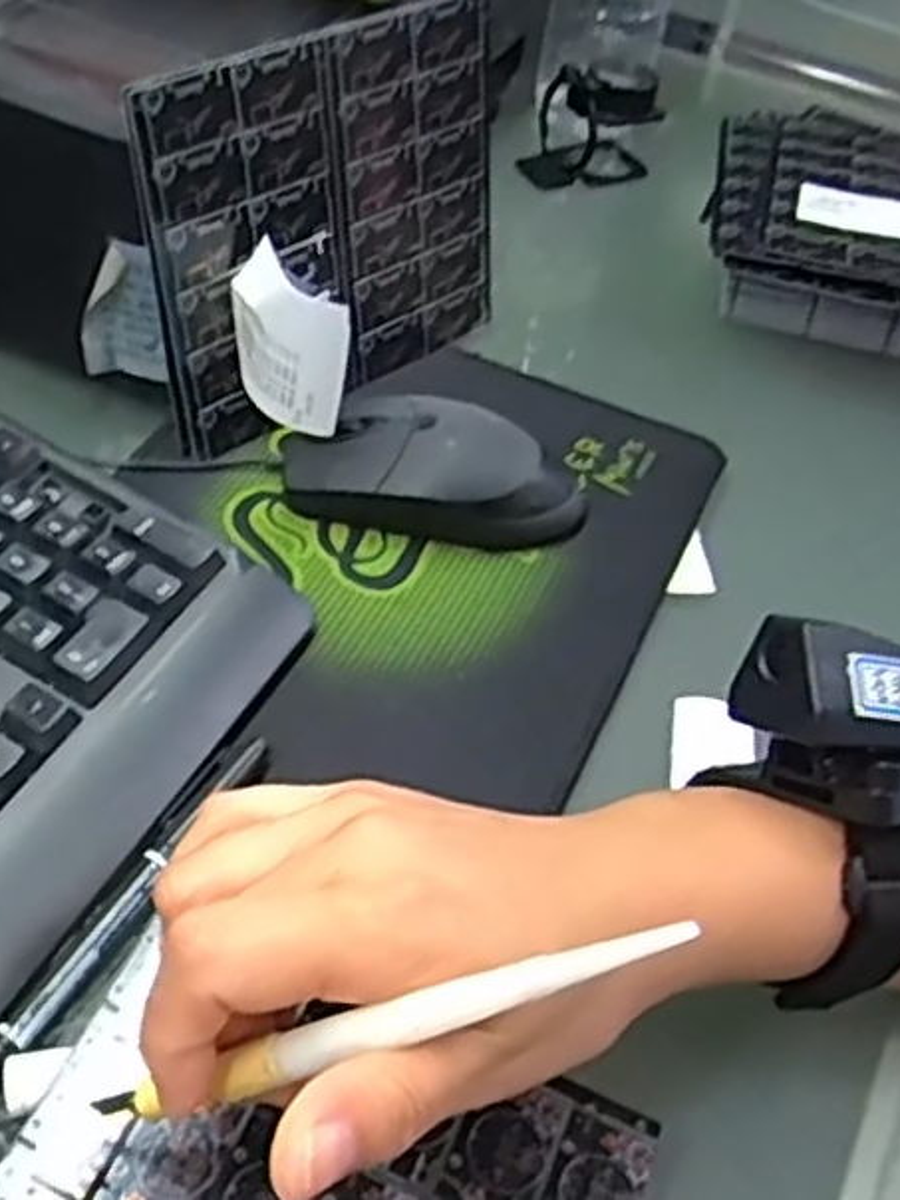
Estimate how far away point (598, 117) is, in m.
0.659
